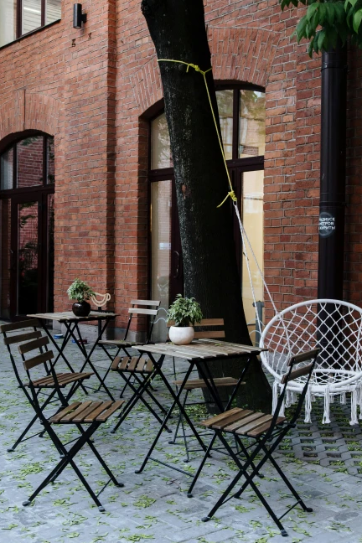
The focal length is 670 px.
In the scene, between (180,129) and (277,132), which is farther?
(277,132)

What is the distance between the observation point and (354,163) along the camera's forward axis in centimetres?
612

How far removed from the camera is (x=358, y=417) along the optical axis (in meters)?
5.22

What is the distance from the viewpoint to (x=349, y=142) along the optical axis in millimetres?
6170

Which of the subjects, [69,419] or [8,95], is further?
[8,95]

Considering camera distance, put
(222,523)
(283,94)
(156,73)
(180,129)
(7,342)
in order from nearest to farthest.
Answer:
1. (222,523)
2. (7,342)
3. (180,129)
4. (283,94)
5. (156,73)

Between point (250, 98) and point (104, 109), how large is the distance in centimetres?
247

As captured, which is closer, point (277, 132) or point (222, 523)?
point (222, 523)

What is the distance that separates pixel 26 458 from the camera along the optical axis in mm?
4344

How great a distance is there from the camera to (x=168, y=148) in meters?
8.84

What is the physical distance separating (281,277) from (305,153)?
1.28 metres

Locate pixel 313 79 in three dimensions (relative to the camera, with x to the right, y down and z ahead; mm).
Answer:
(1282, -1857, 6411)

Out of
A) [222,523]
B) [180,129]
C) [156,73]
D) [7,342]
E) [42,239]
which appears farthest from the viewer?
[42,239]

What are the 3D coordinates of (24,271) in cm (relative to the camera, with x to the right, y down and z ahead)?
(-274, 1, 1187)

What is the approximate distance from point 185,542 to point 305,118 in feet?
14.9

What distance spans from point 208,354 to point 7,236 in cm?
911

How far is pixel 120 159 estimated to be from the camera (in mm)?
9185

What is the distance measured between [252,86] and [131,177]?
7.37ft

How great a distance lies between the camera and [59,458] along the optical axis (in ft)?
14.2

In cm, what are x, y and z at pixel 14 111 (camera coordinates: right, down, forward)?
(-281, -271, 1133)

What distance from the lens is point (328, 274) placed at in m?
6.00

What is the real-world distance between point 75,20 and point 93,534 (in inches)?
316

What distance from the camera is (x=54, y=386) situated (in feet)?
14.3
